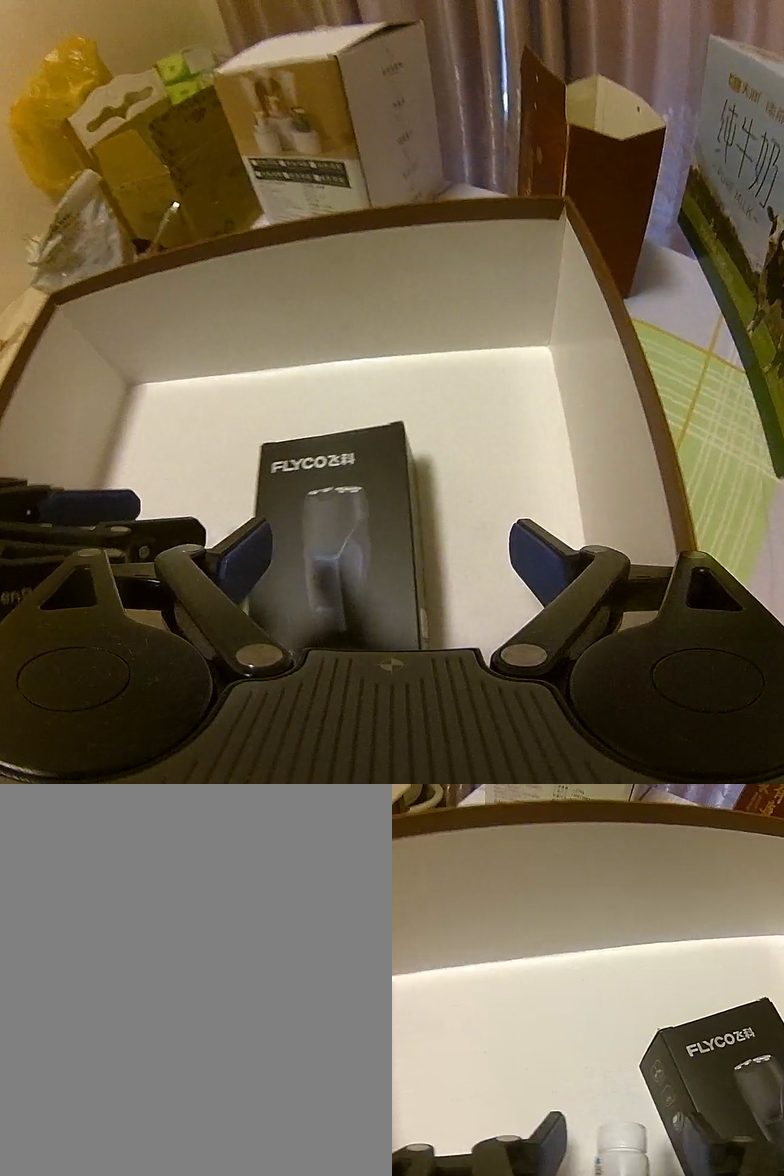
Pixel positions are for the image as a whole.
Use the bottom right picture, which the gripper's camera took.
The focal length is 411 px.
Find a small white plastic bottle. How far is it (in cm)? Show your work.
Pixel: (622, 1170)
Endpoints: (594, 1170), (649, 1170)
Size in pixels = 649 - 594 = 55 px
True size ≈ 2.8 cm
Depth = focal length · true size / size in pixels = 411 · 2.8 / 55 = 20.9 cm
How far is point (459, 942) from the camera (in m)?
0.228
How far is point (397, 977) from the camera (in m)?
0.233
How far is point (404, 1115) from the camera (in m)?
0.197
